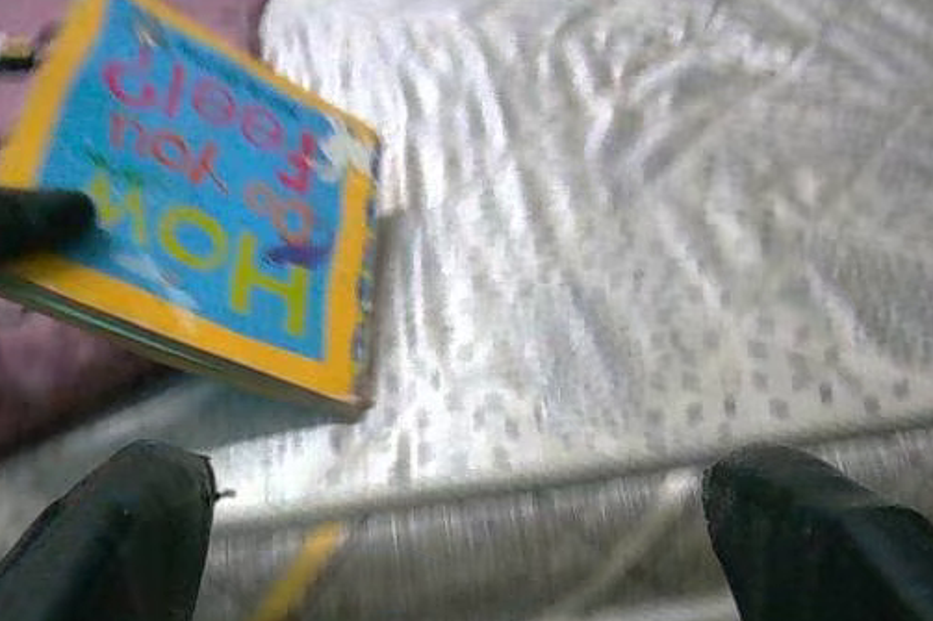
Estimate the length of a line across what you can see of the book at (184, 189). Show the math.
Real span ≈ 16.4 cm
Endpoints: (19, 121), (372, 267)
Apparent span = √((372 − 19)² + (267 − 121)²) = 382 px
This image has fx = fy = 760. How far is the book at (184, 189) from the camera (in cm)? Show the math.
Distance from the camera = focal length × real span / apparent span = 760 × 16.4 / 382 = 32.6 cm
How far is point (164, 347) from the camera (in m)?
0.298
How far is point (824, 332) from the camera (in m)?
0.346
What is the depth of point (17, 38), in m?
0.712
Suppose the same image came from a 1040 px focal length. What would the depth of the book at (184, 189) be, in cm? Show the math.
Distance from the camera = focal length × real span / apparent span = 1040 × 16.4 / 382 = 44.6 cm
